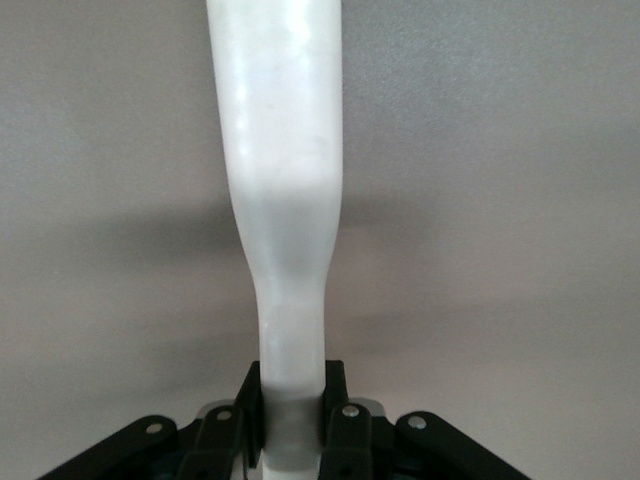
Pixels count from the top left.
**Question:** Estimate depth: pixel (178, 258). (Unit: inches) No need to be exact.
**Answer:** 7 inches

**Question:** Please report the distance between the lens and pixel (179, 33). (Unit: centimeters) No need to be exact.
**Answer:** 16 centimeters

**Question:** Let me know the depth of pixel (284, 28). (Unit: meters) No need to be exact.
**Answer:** 0.11 meters

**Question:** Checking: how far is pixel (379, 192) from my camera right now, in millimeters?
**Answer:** 171 millimeters

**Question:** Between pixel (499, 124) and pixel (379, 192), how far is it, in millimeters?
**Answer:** 57 millimeters

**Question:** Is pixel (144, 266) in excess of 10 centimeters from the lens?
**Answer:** Yes

